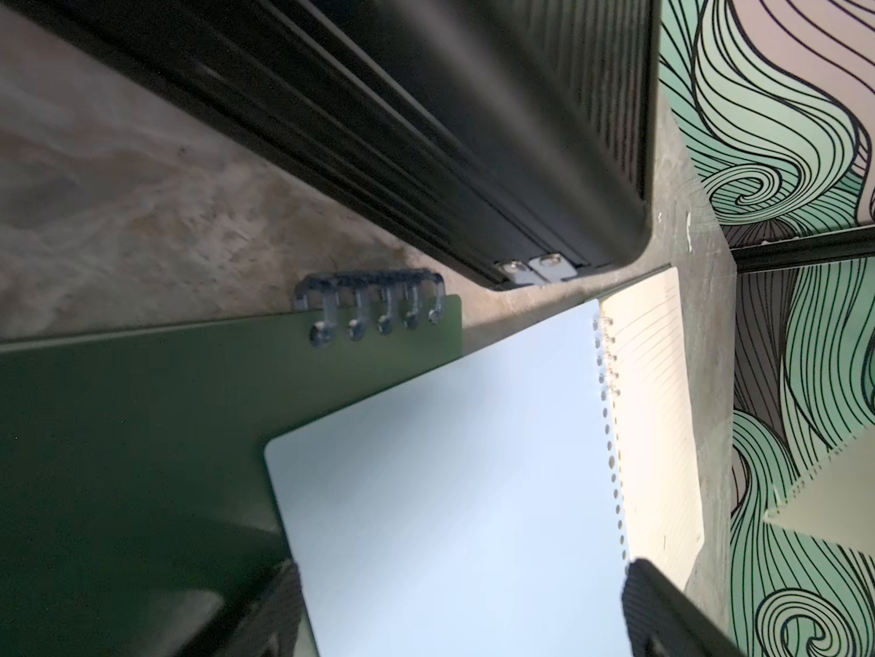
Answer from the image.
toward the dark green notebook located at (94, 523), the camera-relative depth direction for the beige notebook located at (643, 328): closer
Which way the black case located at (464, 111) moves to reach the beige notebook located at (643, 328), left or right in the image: right.
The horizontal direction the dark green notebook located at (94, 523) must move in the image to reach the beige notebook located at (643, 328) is right.
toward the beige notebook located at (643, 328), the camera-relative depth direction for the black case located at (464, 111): farther
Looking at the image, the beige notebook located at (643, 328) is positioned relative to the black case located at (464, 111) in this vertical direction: down.
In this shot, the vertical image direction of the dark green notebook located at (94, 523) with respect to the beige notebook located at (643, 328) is down.
